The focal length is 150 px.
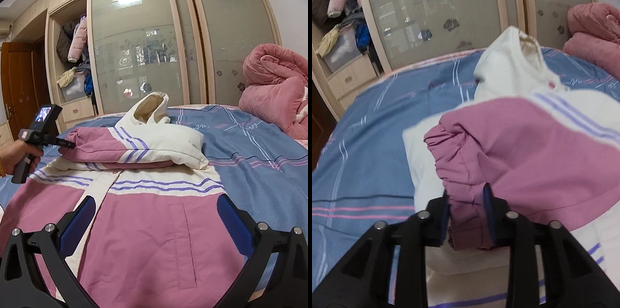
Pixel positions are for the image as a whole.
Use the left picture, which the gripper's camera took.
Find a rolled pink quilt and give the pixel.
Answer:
[285, 92]

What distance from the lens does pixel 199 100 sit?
1143 millimetres

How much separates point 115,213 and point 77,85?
4.832 feet

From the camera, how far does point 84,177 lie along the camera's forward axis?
0.34m

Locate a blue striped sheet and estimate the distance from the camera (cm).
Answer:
[265, 151], 36.8 cm

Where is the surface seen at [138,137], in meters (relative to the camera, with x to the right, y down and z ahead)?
(-0.038, -0.041, 0.365)

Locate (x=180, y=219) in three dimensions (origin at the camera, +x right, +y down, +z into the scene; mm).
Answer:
(40, 99, 204)

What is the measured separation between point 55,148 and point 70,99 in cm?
99.2

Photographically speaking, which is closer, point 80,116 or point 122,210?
point 122,210

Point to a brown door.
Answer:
[20, 87]

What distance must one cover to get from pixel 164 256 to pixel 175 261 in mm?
16

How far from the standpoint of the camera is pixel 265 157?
343 millimetres

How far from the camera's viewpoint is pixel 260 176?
0.861ft

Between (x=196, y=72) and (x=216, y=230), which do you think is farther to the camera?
(x=196, y=72)

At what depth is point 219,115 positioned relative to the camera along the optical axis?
2.554ft

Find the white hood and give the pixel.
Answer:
(152,109)

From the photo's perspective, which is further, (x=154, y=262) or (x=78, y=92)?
(x=78, y=92)

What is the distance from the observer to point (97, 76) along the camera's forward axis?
112.0 centimetres

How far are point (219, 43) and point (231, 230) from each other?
1.33 meters

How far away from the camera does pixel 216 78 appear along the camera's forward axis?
39.69 inches

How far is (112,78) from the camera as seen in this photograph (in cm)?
112.1
